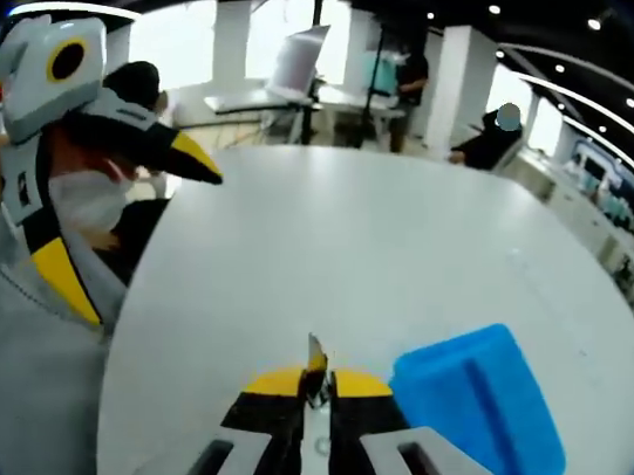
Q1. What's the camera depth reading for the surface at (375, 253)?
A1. about 315 mm

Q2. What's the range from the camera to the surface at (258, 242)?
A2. about 306 mm

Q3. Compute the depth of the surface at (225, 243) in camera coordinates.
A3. about 297 mm

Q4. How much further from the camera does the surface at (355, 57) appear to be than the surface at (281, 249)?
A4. about 2816 mm

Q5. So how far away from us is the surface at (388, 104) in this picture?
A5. about 1956 mm

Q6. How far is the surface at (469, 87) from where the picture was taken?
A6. about 2535 mm

